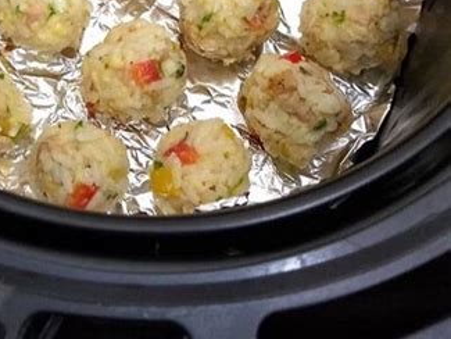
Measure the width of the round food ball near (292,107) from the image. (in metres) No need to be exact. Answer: Just about 0.03 metres.
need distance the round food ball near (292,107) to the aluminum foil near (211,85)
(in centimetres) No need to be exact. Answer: Around 4 centimetres, point to point.
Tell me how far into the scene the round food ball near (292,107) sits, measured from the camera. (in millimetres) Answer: Maybe 429 millimetres.
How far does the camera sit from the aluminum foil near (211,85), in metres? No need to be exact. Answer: That's 0.46 metres.
